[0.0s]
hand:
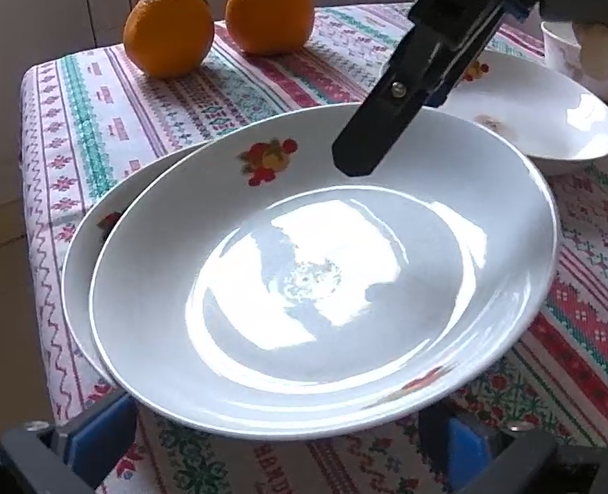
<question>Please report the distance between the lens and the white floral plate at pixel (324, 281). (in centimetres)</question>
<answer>19.3 centimeters</answer>
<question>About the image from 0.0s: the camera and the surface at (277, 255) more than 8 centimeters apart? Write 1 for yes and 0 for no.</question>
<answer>1</answer>
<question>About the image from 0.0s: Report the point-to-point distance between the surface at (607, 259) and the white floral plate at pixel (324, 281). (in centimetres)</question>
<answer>17.4 centimeters</answer>
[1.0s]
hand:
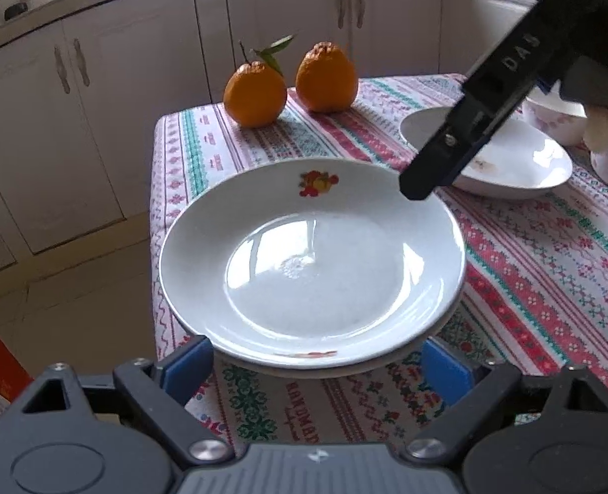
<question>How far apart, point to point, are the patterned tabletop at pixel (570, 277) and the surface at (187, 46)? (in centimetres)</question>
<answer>101.7 centimeters</answer>
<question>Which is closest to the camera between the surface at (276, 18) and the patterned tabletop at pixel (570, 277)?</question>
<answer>the patterned tabletop at pixel (570, 277)</answer>
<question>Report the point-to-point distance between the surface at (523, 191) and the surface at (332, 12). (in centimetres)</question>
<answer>97.3 centimeters</answer>
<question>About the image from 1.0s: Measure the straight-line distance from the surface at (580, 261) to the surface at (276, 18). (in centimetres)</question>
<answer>100.7 centimeters</answer>
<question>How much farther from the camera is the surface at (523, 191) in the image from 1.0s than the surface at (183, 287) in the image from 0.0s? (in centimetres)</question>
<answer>6.4 centimeters</answer>
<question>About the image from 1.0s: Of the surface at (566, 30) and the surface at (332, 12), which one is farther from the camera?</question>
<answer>the surface at (332, 12)</answer>
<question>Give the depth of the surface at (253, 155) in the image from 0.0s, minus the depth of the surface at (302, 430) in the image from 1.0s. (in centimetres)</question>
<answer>6.3 centimeters</answer>
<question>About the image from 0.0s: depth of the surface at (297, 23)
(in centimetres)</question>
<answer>43.1 centimeters</answer>
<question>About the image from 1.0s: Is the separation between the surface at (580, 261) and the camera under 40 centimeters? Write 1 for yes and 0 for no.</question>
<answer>1</answer>
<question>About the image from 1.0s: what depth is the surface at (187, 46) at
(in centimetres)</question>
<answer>87.9 centimeters</answer>
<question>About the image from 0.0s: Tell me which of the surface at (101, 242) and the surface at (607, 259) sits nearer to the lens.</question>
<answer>the surface at (101, 242)</answer>
